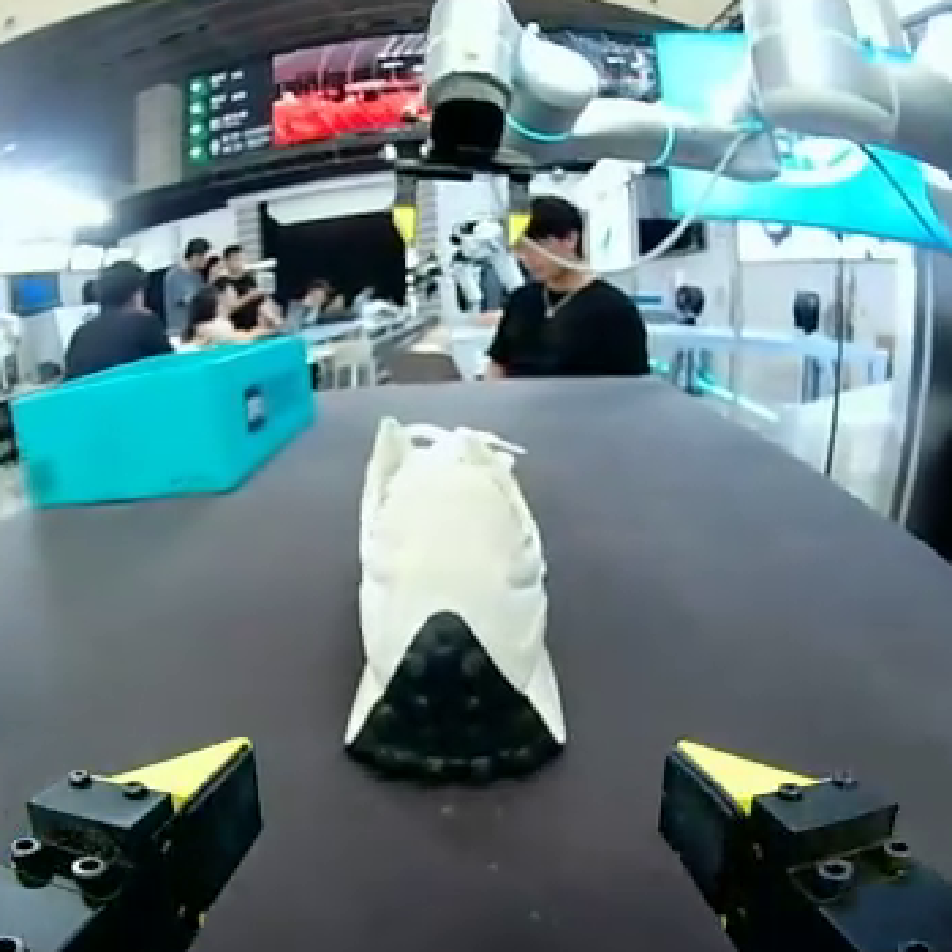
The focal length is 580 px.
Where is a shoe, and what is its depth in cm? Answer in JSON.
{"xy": [455, 697], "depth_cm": 19.4}
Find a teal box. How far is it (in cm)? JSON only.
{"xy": [164, 425], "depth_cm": 54.1}
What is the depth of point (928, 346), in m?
1.33
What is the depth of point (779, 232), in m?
3.43
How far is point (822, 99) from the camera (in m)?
0.34
